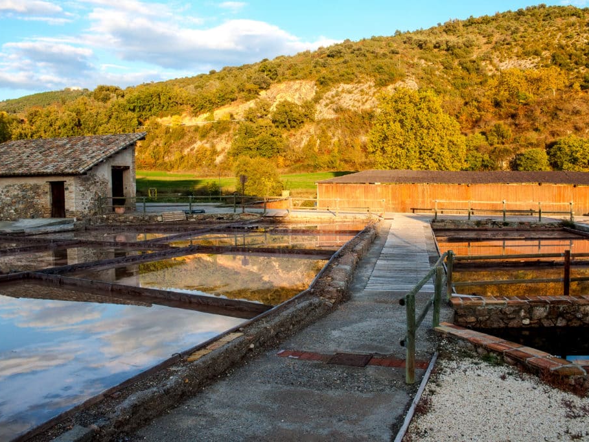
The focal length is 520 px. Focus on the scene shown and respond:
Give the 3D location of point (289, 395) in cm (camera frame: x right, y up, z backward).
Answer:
(-4, -146, -436)

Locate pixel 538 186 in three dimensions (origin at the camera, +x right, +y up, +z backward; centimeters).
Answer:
(1357, 190, -2922)

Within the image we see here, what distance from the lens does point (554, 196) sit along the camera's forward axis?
96.0 feet

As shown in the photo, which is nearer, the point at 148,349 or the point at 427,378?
the point at 427,378

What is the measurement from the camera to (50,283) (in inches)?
400

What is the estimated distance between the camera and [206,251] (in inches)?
562

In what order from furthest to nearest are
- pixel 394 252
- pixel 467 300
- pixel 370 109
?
1. pixel 370 109
2. pixel 394 252
3. pixel 467 300

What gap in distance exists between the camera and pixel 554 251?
16545 millimetres

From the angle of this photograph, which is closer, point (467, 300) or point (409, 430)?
point (409, 430)

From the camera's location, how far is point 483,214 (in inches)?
1116

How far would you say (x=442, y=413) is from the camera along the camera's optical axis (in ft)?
12.7

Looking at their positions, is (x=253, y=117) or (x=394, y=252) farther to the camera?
(x=253, y=117)

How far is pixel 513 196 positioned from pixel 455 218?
7370mm

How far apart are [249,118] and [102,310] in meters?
61.6

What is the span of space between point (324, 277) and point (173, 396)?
4.38 m

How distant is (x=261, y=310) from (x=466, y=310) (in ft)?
9.98

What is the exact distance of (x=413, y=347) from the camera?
4497 mm

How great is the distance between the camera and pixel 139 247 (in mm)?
15509

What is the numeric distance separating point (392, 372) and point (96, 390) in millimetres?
2793

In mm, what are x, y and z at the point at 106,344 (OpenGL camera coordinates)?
(-2316, -1521, -6321)

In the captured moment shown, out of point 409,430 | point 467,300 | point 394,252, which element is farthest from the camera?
point 394,252

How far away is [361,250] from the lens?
1193 centimetres

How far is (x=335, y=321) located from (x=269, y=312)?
926 mm
